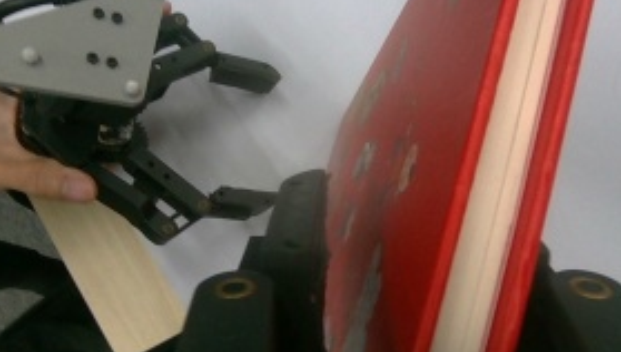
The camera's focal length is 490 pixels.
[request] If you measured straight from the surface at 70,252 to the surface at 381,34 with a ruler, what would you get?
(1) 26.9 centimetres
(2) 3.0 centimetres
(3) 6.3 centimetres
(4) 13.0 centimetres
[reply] (1)
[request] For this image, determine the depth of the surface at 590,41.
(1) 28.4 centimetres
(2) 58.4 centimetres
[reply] (1)
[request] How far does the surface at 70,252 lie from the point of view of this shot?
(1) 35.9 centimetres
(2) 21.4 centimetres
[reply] (1)
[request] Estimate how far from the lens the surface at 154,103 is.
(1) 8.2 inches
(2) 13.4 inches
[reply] (2)
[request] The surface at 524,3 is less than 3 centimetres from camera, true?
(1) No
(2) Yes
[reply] (1)
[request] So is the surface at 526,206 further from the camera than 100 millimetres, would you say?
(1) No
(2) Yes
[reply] (1)
